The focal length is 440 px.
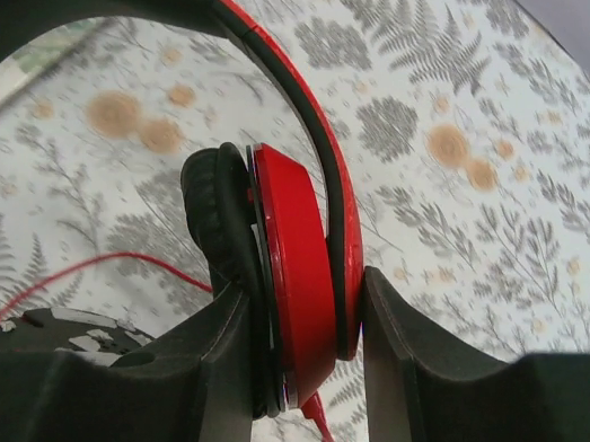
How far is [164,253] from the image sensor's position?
1.127 feet

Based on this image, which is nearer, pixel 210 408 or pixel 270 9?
pixel 210 408

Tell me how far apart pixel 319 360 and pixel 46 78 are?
34.3cm

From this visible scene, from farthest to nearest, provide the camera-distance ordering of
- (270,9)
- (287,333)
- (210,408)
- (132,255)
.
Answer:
(270,9) > (132,255) > (287,333) > (210,408)

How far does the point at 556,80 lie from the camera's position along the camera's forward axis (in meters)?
0.435

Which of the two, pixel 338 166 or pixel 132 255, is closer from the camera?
pixel 338 166

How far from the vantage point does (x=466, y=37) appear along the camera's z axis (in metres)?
0.428

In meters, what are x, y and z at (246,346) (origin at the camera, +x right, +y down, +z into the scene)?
(-0.011, 0.029, 0.104)

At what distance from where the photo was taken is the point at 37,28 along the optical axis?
16.8cm

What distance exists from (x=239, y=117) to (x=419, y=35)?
0.195m

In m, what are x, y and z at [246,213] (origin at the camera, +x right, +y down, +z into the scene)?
(-0.014, -0.002, 0.131)

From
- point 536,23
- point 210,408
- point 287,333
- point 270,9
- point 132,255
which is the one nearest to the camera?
point 210,408

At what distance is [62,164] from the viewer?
34.6 centimetres

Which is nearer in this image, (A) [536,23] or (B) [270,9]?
(B) [270,9]

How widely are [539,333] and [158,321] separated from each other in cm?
32.0

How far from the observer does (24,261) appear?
32.8cm

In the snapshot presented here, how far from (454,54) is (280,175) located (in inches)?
14.27

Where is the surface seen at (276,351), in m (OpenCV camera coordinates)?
(-0.005, 0.036, 0.122)

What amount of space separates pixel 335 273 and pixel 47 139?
30.6 centimetres

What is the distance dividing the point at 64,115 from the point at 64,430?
0.368 meters

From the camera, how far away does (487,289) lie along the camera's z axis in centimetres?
37.8

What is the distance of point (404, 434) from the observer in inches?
2.78

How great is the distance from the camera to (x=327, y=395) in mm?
340
